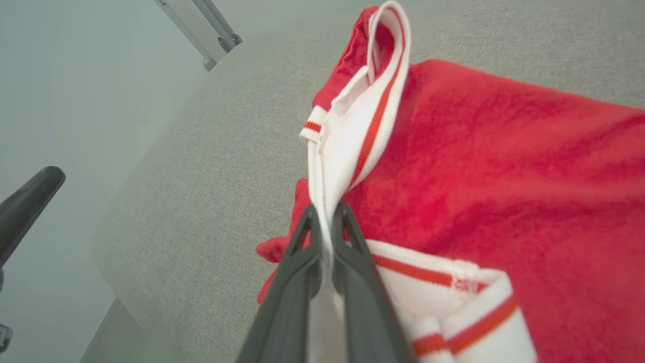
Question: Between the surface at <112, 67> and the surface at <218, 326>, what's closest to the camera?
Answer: Closer: the surface at <218, 326>

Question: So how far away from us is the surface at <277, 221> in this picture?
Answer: Roughly 238 mm from the viewpoint.

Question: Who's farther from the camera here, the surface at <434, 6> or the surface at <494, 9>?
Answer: The more distant is the surface at <434, 6>.

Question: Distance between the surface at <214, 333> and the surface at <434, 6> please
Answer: Around 371 mm, point to point.

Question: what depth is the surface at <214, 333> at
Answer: Around 221 mm.

